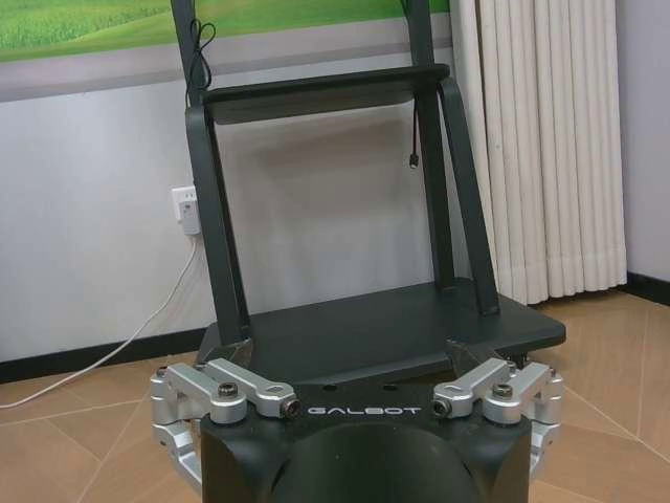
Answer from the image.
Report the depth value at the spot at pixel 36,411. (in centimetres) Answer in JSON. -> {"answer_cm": 88.9}
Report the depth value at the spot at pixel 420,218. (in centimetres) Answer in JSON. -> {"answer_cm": 112.2}
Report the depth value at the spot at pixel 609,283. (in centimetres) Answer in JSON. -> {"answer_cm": 103.8}
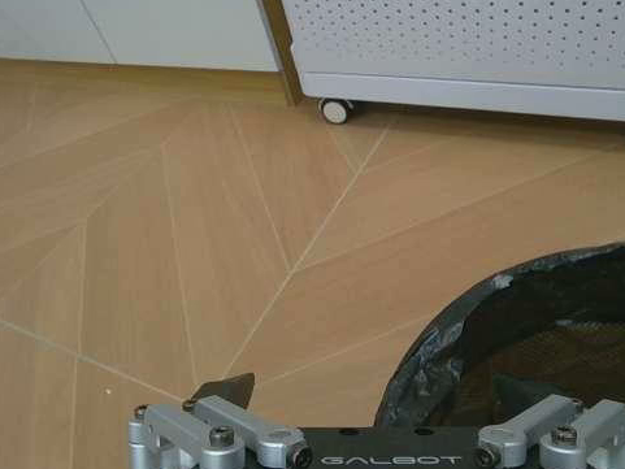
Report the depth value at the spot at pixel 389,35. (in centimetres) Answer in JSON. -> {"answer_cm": 70.6}
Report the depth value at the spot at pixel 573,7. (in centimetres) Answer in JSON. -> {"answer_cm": 56.3}
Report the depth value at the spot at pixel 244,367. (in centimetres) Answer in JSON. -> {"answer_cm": 56.9}
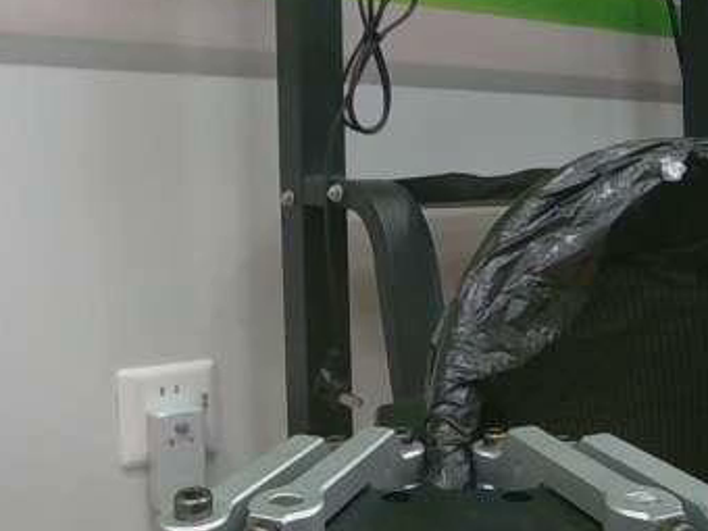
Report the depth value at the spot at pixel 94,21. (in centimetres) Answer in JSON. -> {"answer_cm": 68.9}
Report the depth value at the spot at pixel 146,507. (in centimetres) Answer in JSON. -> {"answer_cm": 72.7}
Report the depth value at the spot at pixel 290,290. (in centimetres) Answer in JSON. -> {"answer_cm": 65.7}
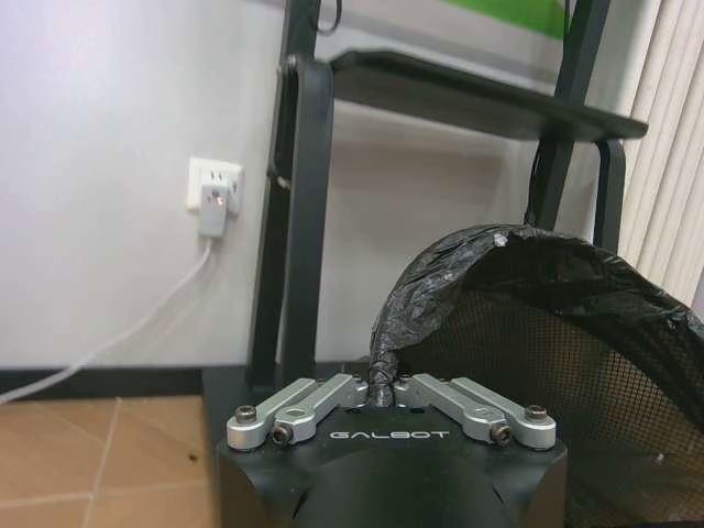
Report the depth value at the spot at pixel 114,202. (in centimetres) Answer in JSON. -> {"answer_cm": 68.9}
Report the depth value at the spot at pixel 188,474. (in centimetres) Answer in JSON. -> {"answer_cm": 61.8}
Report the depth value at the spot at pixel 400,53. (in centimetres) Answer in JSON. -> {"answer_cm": 46.8}
